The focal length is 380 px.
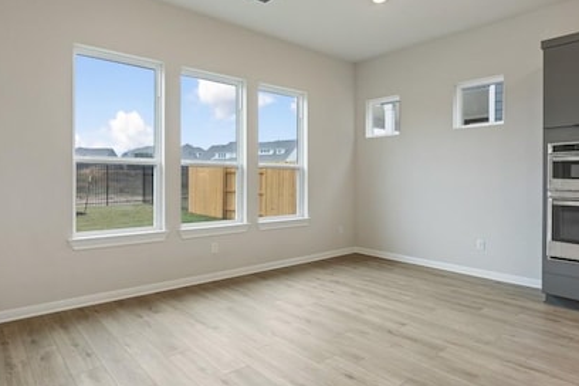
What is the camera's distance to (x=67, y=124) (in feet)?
10.6

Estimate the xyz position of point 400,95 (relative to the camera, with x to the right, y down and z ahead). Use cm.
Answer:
(156, -140, 542)

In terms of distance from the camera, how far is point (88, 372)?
7.55 feet

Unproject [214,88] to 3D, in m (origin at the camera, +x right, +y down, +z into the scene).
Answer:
(-0.90, -1.26, 4.42)

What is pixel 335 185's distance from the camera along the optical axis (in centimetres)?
580

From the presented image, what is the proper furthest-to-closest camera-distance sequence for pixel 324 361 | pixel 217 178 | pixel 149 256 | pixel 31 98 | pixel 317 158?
pixel 317 158, pixel 217 178, pixel 149 256, pixel 31 98, pixel 324 361

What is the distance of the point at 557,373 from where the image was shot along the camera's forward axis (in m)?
2.49

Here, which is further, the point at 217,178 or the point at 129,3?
the point at 217,178

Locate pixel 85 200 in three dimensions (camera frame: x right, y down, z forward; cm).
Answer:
(-193, 7, 346)

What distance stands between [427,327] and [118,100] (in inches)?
137

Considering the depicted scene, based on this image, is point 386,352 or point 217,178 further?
point 217,178

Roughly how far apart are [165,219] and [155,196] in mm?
265

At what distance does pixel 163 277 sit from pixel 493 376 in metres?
2.97

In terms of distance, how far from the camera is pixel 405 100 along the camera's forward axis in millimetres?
5373

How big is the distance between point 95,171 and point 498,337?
370 cm

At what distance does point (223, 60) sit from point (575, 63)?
11.4ft

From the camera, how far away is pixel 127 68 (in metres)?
3.70

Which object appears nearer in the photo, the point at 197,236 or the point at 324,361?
the point at 324,361

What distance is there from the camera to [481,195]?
4714 mm

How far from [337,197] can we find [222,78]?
8.27 ft

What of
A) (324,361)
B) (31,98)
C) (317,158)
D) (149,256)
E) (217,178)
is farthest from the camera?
(317,158)

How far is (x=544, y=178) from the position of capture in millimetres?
3806

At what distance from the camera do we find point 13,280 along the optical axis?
3.02 m
